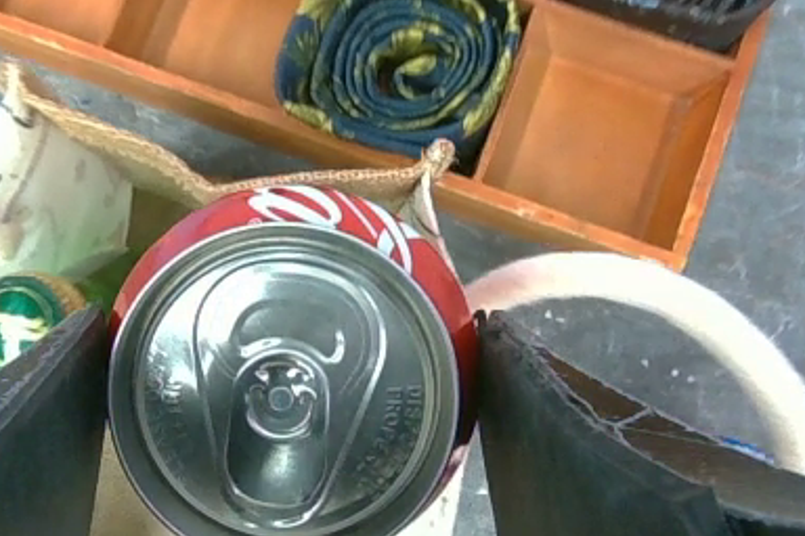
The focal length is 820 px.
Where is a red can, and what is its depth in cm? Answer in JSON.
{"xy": [296, 338], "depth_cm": 12.3}
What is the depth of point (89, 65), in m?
0.358
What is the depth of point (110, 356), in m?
0.134
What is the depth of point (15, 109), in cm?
23.0
